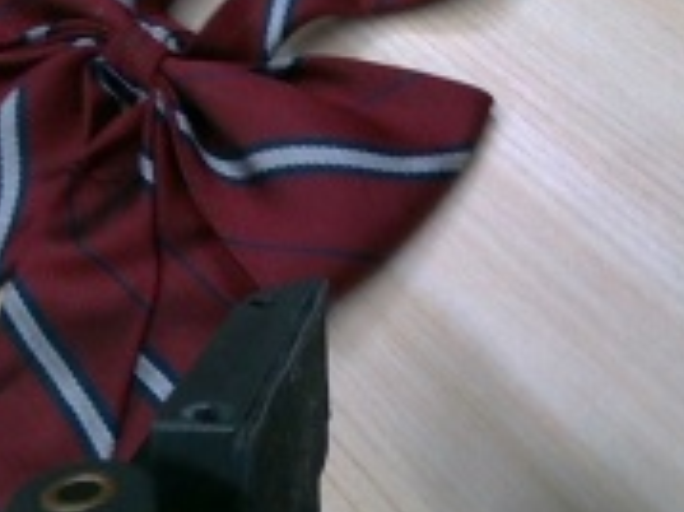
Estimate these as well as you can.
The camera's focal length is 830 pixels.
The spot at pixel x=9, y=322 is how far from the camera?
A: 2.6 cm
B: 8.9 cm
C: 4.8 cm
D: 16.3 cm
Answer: D
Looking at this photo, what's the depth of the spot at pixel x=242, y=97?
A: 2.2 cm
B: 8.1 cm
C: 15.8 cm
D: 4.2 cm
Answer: C
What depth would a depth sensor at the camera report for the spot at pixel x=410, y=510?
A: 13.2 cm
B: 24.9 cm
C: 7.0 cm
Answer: A
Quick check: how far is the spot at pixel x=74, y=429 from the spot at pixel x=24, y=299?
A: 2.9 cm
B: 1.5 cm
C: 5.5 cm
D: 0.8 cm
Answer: A
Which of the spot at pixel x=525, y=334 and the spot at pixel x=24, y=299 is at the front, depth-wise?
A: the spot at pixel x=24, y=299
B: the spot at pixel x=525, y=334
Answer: B
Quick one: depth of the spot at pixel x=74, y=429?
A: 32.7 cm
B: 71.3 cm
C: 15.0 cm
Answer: C
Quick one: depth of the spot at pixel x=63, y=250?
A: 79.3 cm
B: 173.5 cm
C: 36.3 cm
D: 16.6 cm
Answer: D
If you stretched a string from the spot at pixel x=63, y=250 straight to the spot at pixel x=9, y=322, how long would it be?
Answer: 1.6 cm.
